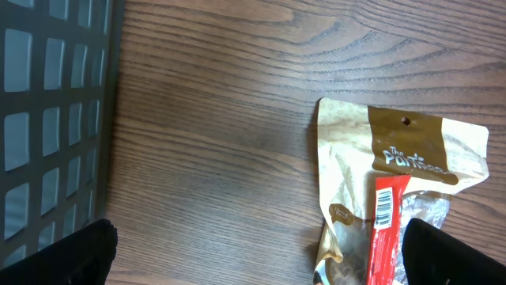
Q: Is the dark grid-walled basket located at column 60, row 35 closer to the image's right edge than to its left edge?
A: no
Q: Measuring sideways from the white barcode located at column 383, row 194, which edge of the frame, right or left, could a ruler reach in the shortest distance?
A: right
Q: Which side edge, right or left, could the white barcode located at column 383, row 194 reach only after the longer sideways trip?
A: left
